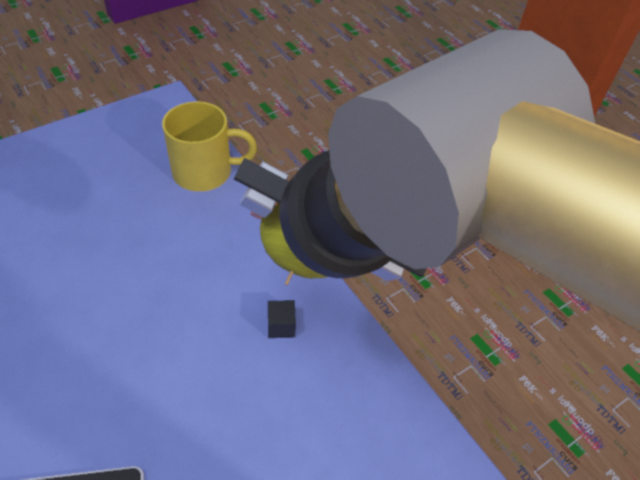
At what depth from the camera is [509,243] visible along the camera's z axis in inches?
8.04

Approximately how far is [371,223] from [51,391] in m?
0.504

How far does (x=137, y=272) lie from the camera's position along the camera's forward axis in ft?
2.350

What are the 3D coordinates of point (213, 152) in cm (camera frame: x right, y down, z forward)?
(-13.4, -11.0, 75.9)

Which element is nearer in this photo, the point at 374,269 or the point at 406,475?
the point at 374,269

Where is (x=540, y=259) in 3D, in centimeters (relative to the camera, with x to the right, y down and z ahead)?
(7.2, 0.6, 19.6)

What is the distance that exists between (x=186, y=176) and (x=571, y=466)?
41.42 inches

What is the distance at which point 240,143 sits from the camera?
188.2 cm

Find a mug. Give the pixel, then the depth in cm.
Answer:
[204,156], 75.6 cm

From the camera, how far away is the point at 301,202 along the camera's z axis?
0.336 meters

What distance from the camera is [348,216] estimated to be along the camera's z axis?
0.291 m

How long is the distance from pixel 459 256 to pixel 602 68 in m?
0.576

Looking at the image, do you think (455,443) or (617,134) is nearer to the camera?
(617,134)

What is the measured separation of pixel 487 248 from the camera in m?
1.671

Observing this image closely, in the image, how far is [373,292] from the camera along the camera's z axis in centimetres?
155.9

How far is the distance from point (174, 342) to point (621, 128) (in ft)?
6.116

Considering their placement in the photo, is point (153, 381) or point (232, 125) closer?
point (153, 381)

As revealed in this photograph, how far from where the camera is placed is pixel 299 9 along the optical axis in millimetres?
2382
